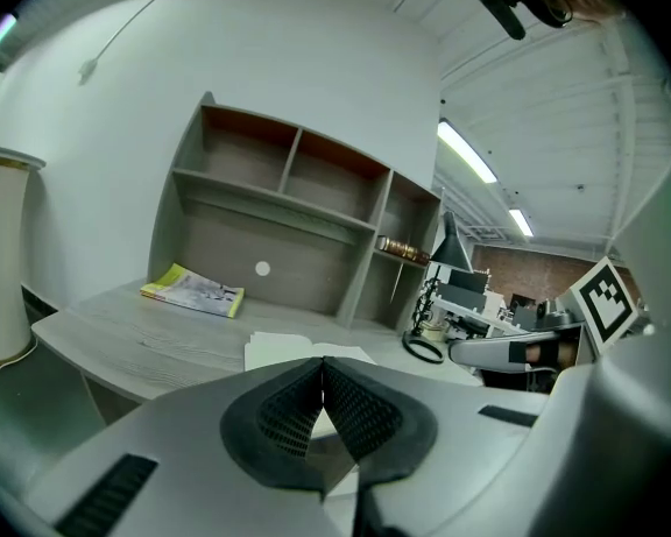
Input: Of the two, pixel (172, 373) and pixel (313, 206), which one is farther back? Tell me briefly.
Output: Pixel (313, 206) is farther.
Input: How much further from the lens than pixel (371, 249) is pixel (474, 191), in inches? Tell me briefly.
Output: Around 83.8 inches, I think.
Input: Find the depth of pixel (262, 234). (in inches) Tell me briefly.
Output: About 21.8 inches.
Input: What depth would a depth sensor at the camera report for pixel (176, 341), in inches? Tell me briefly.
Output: The camera is 9.0 inches from pixel (176, 341).
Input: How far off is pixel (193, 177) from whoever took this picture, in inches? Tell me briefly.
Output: Maybe 14.3 inches.
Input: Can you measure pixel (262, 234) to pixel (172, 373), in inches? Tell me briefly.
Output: ~18.5 inches
